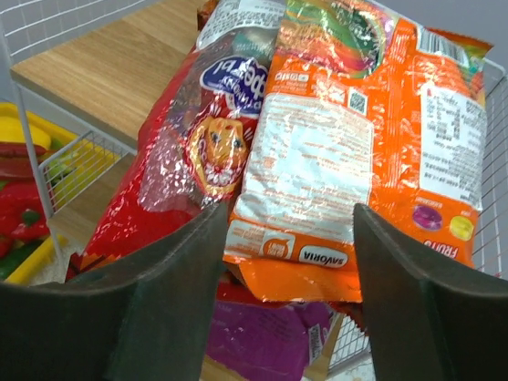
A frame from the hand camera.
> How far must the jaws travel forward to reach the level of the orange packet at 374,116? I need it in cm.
The orange packet at 374,116: 5.0 cm.
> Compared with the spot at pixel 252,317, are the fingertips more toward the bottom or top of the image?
The fingertips are closer to the top edge than the spot at pixel 252,317.
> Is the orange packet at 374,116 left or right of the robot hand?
Should be right.
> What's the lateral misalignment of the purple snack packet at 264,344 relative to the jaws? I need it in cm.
2.0 cm left, roughly.
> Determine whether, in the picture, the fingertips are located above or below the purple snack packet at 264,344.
The fingertips appear above the purple snack packet at 264,344 in the picture.
